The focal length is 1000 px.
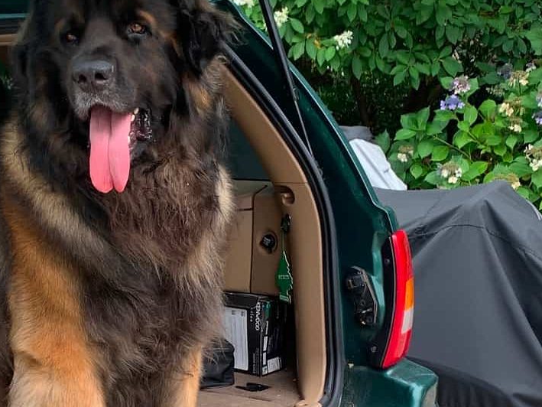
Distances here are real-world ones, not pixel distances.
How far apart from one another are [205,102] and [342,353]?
919 mm

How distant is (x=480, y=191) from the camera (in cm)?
407

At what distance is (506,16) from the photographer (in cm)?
643

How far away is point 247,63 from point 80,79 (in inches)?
41.5

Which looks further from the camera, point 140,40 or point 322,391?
point 322,391

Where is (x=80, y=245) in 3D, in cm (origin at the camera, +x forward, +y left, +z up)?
(241, 46, -10)

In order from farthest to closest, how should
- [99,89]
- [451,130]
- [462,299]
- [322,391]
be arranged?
[451,130]
[462,299]
[322,391]
[99,89]

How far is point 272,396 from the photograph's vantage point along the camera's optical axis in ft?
10.4

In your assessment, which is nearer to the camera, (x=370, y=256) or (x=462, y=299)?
(x=370, y=256)

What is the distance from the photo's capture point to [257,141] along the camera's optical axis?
3.20 metres

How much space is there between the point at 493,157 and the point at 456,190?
201 cm

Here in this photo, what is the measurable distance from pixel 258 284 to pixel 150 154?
98 cm

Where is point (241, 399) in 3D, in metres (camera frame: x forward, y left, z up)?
(3.17, 0.09, -0.62)

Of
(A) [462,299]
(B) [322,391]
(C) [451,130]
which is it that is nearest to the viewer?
(B) [322,391]

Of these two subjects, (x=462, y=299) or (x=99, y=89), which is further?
(x=462, y=299)

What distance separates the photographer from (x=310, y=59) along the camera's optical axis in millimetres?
6599

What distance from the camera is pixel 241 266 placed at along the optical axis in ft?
11.2

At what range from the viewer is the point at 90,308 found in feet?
7.93

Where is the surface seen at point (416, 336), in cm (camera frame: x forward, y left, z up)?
(386, -55, -50)

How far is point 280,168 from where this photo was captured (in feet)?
10.4

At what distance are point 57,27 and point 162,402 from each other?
101 centimetres

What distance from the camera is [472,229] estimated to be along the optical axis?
3901mm

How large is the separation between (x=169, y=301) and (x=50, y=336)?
1.07ft
